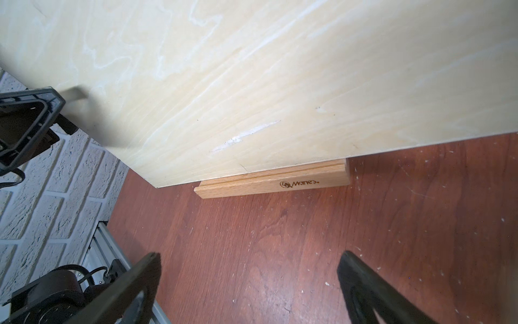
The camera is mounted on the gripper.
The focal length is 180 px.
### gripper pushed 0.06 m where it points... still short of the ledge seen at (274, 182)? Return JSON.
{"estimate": true}

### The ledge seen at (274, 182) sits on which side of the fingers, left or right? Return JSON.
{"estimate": "right"}

